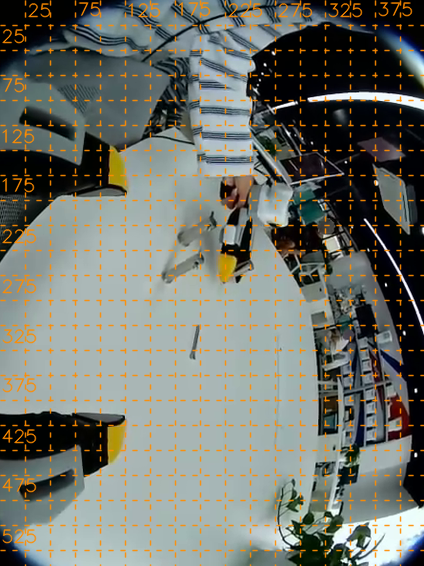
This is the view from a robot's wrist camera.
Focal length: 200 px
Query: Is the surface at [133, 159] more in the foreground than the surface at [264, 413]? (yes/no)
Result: yes
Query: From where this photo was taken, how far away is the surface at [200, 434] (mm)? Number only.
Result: 211
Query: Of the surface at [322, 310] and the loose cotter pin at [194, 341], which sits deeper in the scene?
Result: surface at [322, 310]
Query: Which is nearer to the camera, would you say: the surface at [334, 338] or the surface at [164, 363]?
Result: surface at [164, 363]
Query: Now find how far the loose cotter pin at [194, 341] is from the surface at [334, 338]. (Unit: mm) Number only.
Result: 4133
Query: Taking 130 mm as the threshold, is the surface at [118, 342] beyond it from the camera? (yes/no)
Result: yes
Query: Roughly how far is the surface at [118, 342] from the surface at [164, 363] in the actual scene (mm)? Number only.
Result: 62
